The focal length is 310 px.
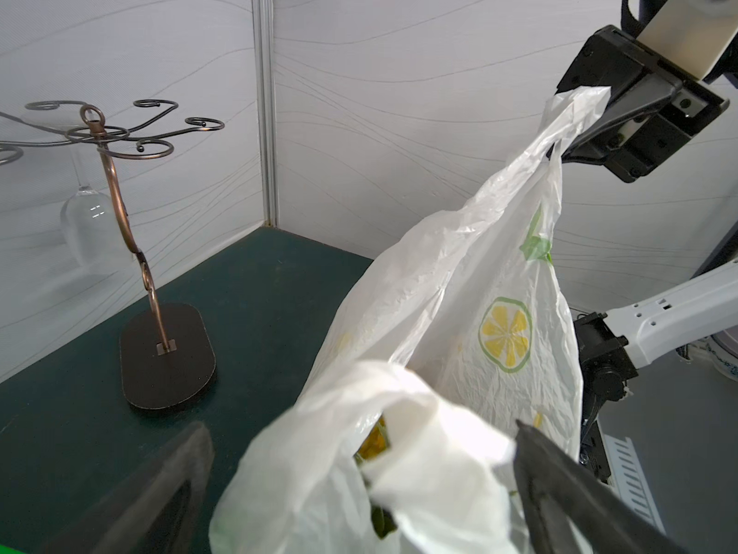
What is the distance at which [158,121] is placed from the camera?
53.2cm

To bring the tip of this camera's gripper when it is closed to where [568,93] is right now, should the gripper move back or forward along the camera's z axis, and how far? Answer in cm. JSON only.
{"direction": "forward", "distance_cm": 10.3}

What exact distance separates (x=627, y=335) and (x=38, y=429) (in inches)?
29.61

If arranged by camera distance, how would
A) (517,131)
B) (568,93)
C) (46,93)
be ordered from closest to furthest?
(568,93)
(46,93)
(517,131)

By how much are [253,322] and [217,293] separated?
0.117m

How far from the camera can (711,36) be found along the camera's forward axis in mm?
196

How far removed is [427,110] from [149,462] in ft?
2.342

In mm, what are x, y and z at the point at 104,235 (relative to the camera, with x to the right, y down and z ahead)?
(-349, -51, 396)

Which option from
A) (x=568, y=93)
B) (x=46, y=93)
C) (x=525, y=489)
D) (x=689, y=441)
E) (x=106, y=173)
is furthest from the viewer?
(x=689, y=441)

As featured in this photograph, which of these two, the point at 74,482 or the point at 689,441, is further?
the point at 689,441

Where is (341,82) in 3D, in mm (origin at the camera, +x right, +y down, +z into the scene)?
(-64, -411, 689)

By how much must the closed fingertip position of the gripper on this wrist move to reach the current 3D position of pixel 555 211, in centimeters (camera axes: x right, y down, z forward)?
(13.4, -9.1, 12.5)

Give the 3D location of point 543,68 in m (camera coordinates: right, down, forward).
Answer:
(0.314, -0.354, 0.562)

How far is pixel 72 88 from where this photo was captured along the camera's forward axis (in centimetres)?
40.7

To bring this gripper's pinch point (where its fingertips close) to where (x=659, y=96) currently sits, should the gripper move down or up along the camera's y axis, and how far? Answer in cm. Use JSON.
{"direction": "up", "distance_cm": 16.0}

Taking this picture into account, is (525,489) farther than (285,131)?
No

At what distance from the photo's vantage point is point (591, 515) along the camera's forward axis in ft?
0.221

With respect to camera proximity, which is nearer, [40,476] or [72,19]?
[40,476]

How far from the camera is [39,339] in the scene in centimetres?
45.5

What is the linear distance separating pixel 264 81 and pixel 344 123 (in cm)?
21.6

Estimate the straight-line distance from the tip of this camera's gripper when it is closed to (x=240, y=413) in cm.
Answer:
40.0

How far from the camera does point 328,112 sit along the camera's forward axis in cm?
73.0

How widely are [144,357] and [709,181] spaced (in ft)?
3.219

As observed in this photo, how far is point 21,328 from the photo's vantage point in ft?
1.418

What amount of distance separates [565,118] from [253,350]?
50.0 centimetres

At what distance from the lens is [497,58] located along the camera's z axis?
0.578 m

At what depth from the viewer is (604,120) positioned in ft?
0.697
